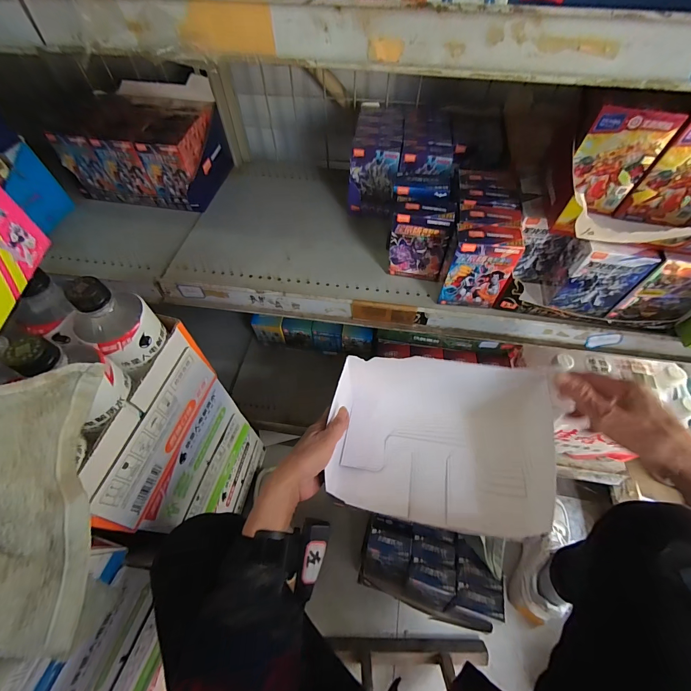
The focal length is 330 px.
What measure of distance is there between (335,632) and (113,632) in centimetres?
45.4

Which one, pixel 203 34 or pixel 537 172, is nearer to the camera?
pixel 203 34

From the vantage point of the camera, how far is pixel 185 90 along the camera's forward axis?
21.92 inches

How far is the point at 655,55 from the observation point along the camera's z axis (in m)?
0.243

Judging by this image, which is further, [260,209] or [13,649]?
[260,209]

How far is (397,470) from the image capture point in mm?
423

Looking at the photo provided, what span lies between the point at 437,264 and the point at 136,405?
399mm

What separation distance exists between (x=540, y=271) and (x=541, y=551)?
57.4 centimetres

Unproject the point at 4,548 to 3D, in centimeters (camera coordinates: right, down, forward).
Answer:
(-24.0, 14.2, 23.2)

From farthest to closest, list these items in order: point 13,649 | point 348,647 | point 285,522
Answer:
1. point 348,647
2. point 285,522
3. point 13,649

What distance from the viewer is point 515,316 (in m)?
0.440

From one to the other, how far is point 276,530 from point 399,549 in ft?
1.084

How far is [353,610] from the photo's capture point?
68.0 cm

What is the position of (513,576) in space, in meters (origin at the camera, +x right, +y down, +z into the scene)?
(0.366, 0.503, 0.717)

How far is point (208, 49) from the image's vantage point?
0.273 m

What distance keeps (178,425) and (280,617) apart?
0.787 feet

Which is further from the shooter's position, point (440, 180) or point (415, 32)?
point (440, 180)

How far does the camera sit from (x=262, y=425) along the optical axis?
0.770 metres

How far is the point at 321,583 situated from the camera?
703mm

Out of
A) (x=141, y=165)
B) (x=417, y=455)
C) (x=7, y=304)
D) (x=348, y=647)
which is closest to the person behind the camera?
(x=7, y=304)

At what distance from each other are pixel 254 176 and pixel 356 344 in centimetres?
40.6

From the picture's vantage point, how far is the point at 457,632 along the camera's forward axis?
67.4 centimetres

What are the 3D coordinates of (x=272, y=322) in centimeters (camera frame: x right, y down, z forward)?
(-16.8, -5.3, 76.4)
